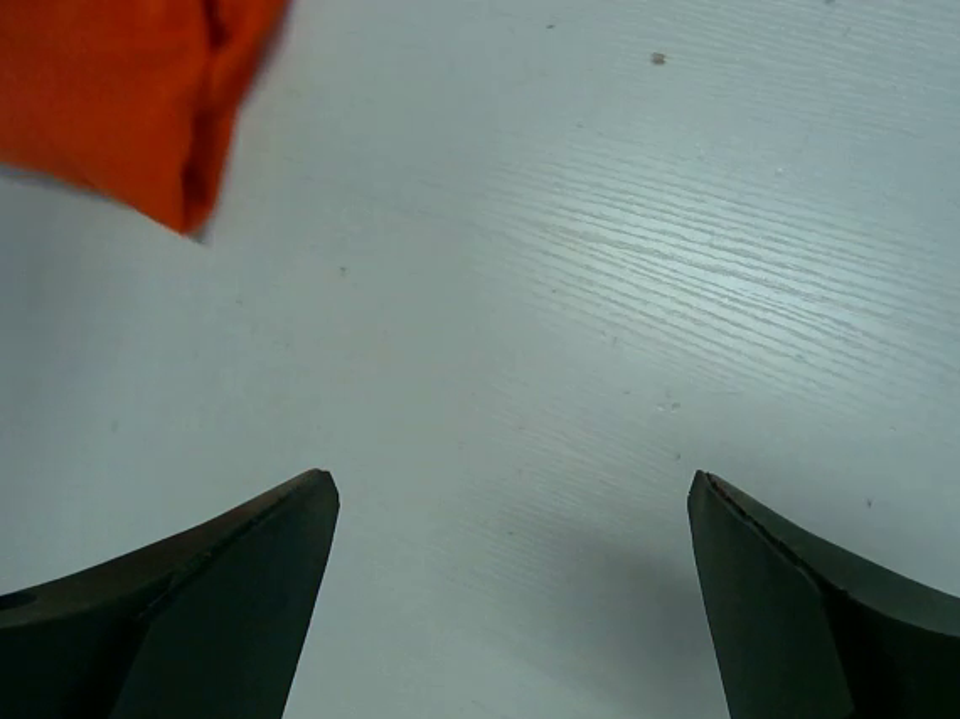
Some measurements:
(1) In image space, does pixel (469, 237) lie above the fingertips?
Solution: yes
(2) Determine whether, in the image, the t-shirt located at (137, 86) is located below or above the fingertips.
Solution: above
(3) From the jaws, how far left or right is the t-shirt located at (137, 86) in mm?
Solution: 211 mm to the left
